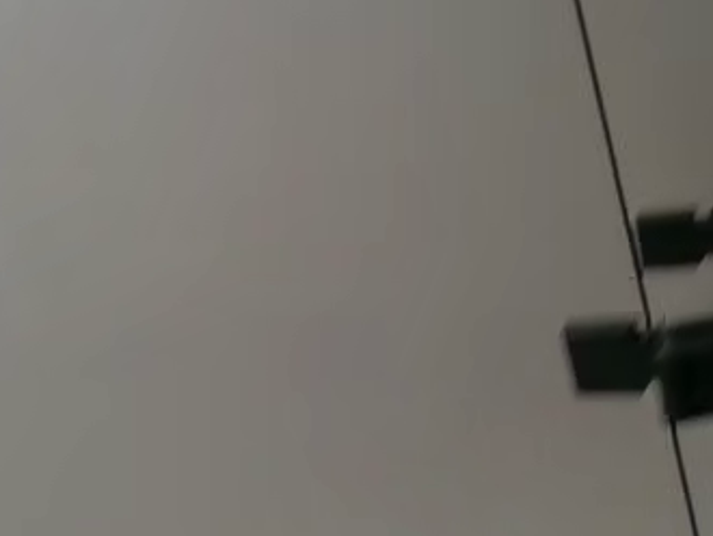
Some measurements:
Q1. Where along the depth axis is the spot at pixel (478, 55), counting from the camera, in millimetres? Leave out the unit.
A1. 440

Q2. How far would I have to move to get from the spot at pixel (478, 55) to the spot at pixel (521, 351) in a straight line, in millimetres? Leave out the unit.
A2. 154

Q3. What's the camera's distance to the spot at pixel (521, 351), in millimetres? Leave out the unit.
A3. 446

